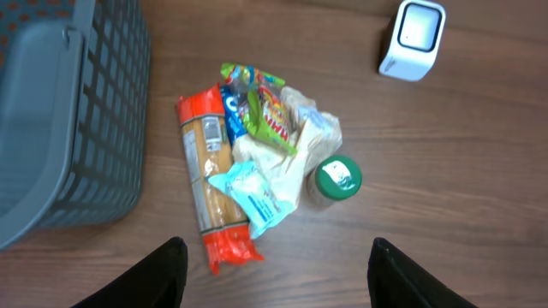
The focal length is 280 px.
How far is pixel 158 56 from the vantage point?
0.531 m

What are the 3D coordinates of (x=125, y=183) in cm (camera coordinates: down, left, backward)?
(3.7, 19.3, -35.8)

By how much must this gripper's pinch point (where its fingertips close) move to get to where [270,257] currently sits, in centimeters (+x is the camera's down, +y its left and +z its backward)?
(13.2, 0.7, -35.4)

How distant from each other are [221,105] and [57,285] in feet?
1.212

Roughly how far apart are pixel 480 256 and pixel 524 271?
0.258ft

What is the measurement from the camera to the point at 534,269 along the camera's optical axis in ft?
1.574

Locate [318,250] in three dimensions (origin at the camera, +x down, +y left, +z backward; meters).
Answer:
(0.158, -0.073, -0.458)

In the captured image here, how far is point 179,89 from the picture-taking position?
51.5 cm

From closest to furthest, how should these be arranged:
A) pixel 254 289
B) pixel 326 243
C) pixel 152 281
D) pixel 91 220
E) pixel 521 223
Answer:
pixel 152 281
pixel 91 220
pixel 254 289
pixel 326 243
pixel 521 223

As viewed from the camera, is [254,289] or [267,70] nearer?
[254,289]

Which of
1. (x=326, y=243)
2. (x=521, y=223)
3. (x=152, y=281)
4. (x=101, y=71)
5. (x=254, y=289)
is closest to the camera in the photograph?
(x=152, y=281)

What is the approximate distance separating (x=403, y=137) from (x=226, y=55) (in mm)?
377

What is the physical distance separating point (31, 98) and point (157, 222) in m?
0.302

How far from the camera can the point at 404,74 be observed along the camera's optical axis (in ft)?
1.797

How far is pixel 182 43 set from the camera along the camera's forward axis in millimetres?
543

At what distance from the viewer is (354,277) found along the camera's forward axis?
45.1 centimetres

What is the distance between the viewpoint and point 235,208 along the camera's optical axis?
1.383 feet

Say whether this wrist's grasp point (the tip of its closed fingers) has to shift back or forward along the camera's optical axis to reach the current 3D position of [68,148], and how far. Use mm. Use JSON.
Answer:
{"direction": "forward", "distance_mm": 105}

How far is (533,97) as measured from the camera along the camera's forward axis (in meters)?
0.582

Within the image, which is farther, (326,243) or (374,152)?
(374,152)

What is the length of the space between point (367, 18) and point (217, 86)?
373mm

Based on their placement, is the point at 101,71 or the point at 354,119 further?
the point at 354,119

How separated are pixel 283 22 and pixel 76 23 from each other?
425mm

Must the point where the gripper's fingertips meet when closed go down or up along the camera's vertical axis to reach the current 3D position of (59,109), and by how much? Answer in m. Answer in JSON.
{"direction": "up", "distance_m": 0.067}

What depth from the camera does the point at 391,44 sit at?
509 mm

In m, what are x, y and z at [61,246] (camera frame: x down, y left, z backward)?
(0.143, 0.331, -0.426)

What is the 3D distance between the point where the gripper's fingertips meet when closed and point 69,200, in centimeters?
23.7
